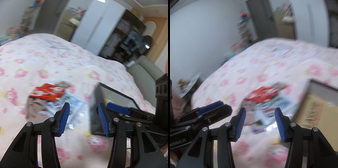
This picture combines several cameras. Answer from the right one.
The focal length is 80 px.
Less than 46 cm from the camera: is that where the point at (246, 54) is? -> No
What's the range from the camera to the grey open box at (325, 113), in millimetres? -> 181 mm
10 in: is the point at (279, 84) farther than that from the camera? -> Yes
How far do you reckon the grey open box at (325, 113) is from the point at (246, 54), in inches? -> 37.4 in
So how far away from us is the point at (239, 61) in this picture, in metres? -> 0.843 m
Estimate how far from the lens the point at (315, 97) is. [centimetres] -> 24.1 cm
